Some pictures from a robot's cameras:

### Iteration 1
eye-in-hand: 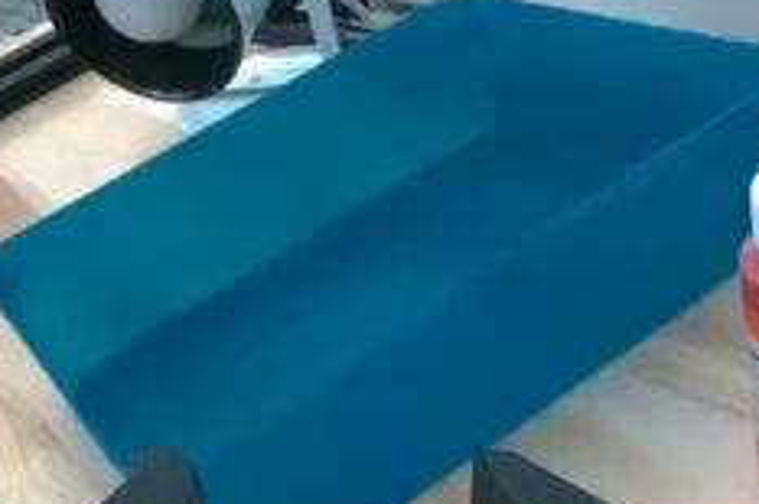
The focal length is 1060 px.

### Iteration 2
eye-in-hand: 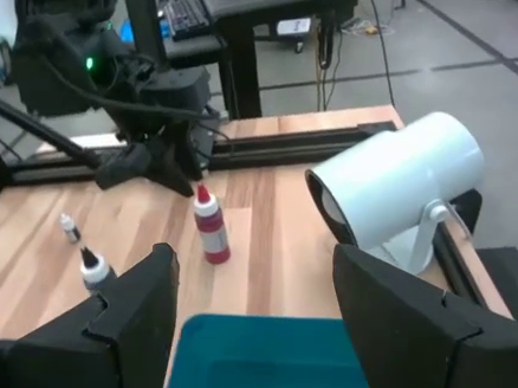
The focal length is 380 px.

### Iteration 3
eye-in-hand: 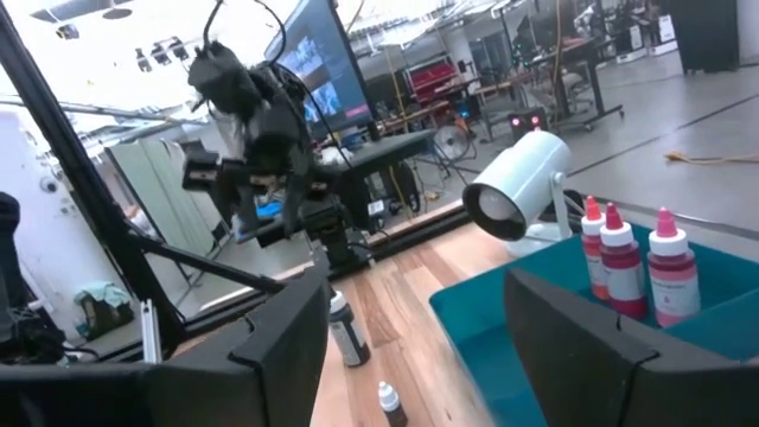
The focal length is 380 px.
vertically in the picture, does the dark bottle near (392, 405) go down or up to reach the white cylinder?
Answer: Up
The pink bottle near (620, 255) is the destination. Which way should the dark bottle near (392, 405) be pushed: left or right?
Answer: Right
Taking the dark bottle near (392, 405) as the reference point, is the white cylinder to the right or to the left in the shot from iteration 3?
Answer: Right
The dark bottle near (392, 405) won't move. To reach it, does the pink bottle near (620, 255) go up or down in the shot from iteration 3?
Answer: Down
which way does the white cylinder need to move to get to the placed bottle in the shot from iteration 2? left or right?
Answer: Left
